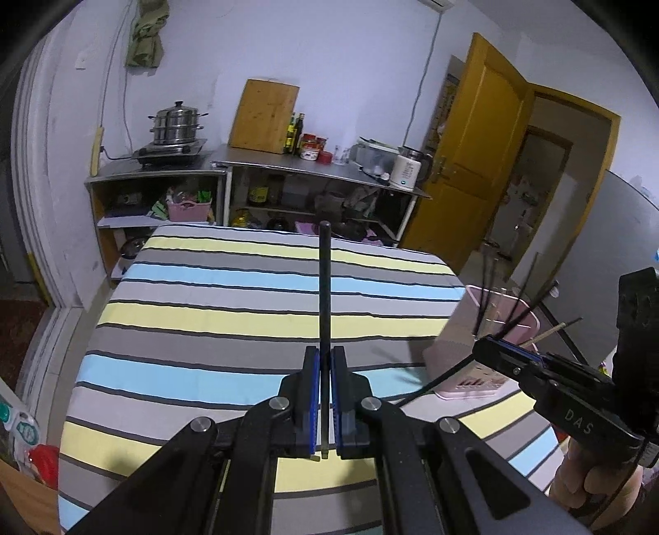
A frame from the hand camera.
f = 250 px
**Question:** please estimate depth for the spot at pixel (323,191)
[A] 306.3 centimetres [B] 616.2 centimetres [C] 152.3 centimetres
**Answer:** C

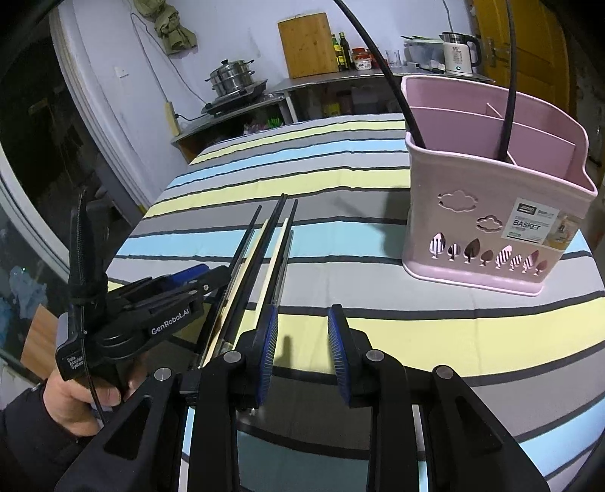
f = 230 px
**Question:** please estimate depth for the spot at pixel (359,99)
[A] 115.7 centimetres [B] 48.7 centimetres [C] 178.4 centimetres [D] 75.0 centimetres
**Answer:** A

